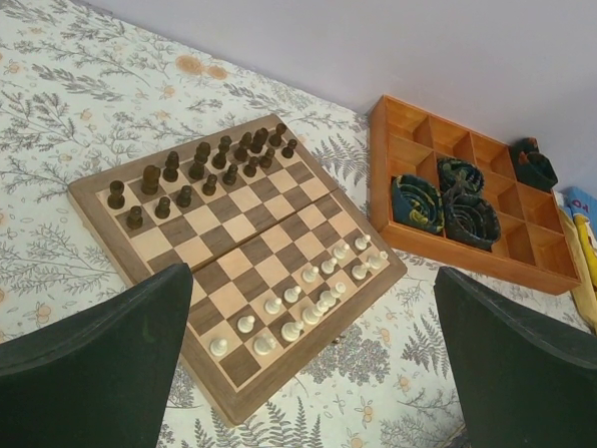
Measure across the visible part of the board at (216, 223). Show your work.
Physical size ≈ 29.0 cm
Edges: (157, 152), (320, 350)
Apparent size = sqrt((320 - 157)^2 + (350 - 152)^2) = 256 px
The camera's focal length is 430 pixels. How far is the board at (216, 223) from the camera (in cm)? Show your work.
Depth = focal length * physical size / apparent size = 430 * 29.0 / 256 = 48.7 cm
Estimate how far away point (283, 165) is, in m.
0.56
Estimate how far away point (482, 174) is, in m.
0.67
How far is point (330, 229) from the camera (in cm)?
54.2
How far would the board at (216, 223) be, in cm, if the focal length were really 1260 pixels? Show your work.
Depth = focal length * physical size / apparent size = 1260 * 29.0 / 256 = 142.7 cm
